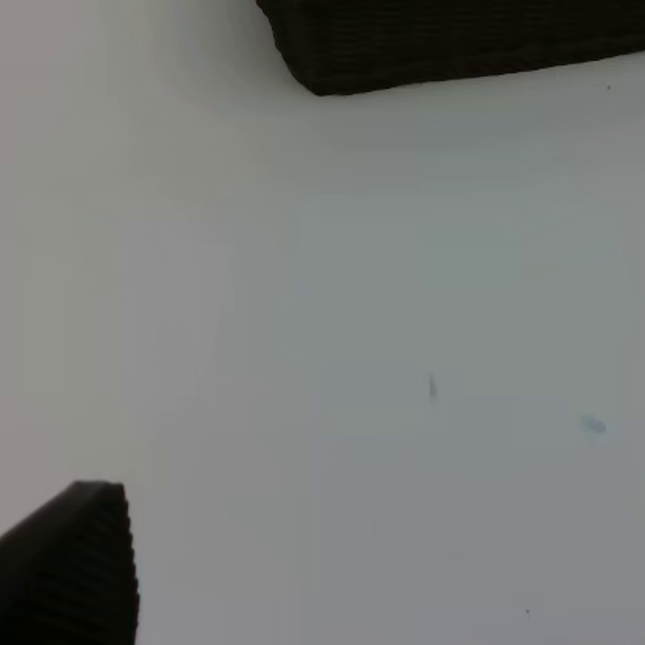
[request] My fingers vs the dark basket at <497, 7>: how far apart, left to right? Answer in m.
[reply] right 0.036
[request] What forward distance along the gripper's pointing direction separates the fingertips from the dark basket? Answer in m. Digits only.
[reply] 0.419
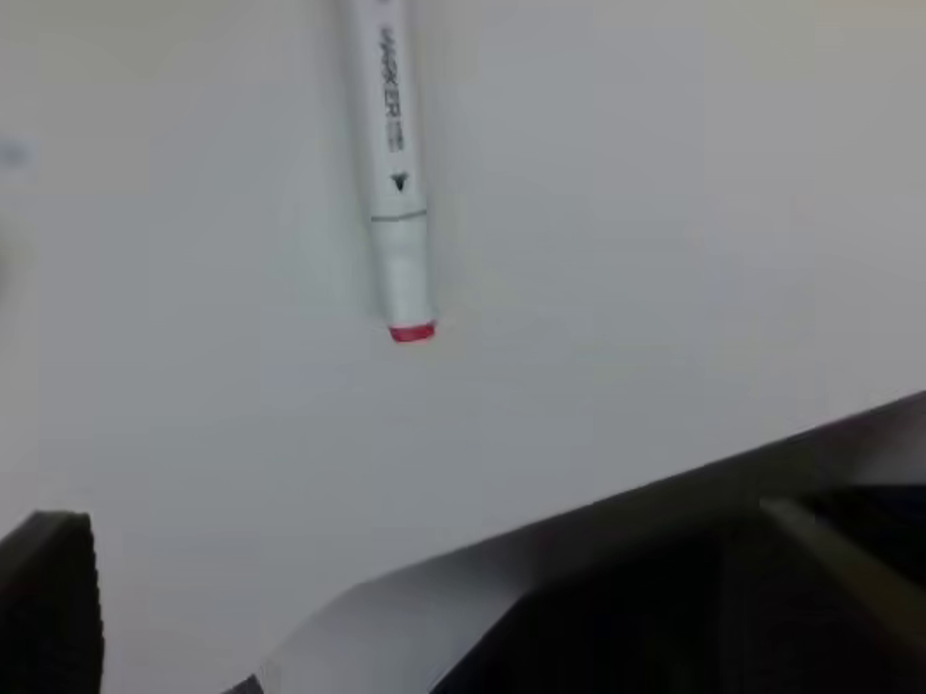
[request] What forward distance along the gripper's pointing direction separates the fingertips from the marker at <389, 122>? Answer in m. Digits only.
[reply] 0.159
